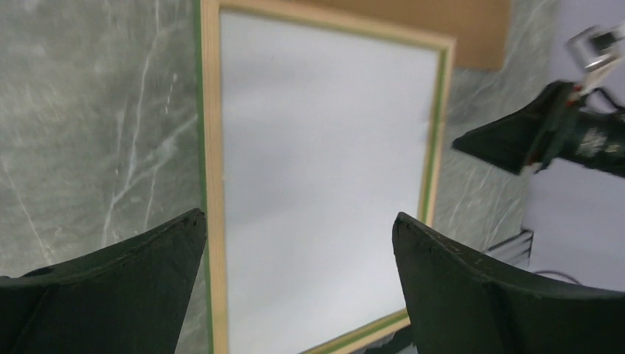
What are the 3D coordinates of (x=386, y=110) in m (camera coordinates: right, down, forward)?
(0.099, -0.091, 0.420)

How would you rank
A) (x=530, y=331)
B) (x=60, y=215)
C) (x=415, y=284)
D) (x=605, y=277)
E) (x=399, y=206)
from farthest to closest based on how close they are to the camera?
(x=605, y=277) > (x=399, y=206) > (x=60, y=215) > (x=415, y=284) > (x=530, y=331)

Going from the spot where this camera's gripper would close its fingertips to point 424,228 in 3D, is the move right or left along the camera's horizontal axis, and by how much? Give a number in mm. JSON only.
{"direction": "right", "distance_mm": 47}

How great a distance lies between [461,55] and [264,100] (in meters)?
0.326

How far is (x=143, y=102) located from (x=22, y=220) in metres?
0.129

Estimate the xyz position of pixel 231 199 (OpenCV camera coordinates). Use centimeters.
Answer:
(-8.3, 2.1, 33.1)

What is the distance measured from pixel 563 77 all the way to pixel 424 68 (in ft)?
1.409

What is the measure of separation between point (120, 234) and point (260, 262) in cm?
14.7

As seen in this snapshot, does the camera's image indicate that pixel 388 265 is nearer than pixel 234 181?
No

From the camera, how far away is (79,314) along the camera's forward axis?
6.8 cm

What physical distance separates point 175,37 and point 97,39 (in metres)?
0.058

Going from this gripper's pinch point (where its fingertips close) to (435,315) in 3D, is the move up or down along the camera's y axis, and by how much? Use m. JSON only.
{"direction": "down", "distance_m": 0.024}

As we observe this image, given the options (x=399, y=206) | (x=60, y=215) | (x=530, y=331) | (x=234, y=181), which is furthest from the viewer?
(x=399, y=206)

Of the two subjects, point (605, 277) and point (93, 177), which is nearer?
point (93, 177)

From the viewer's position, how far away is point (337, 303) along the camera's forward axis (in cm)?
44.6

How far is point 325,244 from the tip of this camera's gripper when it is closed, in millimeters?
272

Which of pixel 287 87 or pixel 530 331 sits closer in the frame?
pixel 530 331

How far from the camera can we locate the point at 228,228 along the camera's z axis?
33.5 centimetres

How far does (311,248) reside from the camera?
1.315ft

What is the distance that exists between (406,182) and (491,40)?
27.3 centimetres

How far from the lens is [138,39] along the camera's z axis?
25.8cm

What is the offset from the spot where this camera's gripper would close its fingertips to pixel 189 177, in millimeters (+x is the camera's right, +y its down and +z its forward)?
(-110, -19, 154)

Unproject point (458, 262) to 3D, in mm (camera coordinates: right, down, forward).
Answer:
(40, 23, 87)

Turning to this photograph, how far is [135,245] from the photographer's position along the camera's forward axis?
98mm

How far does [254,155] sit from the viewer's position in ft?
1.096

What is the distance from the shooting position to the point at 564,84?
306 mm

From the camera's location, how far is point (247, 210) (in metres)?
0.343
